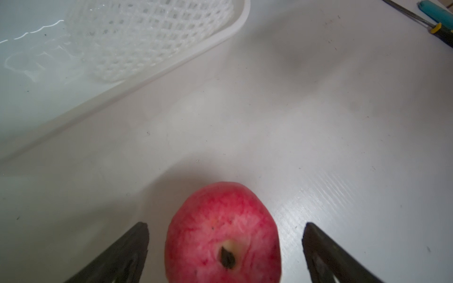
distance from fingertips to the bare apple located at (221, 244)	1.7 cm
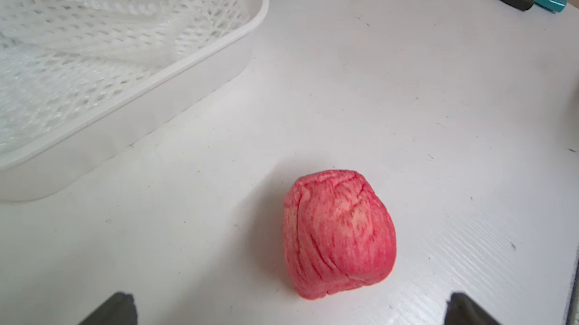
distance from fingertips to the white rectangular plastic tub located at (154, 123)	18.5 cm
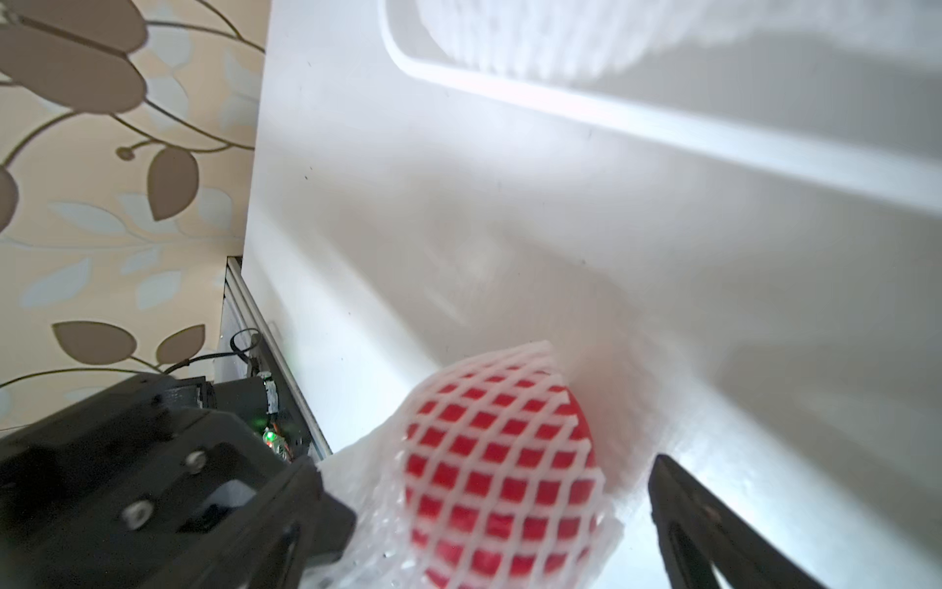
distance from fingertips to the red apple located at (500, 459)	1.7 cm
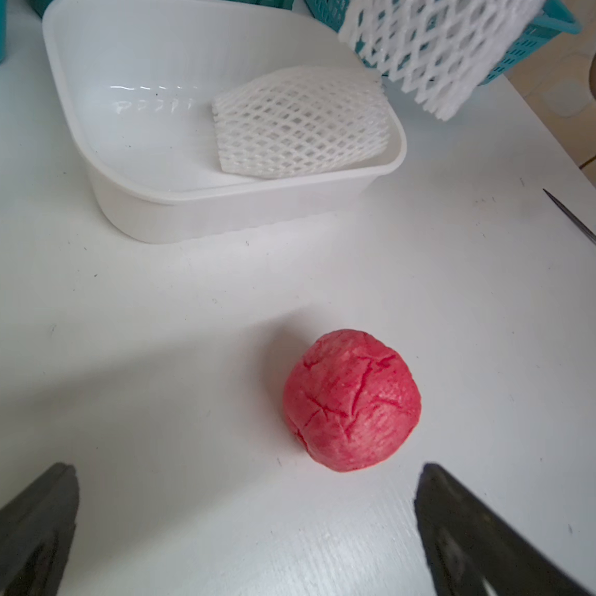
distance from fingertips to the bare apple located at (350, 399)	9.4 cm
